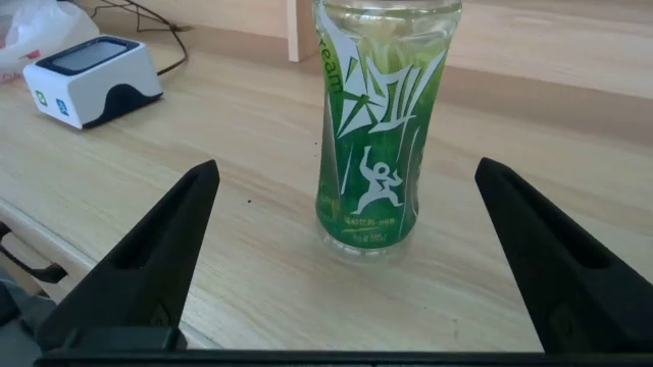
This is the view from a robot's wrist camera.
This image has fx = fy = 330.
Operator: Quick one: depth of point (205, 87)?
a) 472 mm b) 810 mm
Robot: a
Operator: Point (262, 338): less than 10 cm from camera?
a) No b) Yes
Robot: a
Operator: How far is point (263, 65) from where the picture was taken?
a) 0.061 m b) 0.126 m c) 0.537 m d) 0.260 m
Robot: c
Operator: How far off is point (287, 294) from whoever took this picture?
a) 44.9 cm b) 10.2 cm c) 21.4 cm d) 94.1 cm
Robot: c
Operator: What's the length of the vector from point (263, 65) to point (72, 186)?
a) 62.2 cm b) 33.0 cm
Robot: b
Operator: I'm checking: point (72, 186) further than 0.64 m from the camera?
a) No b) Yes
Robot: a
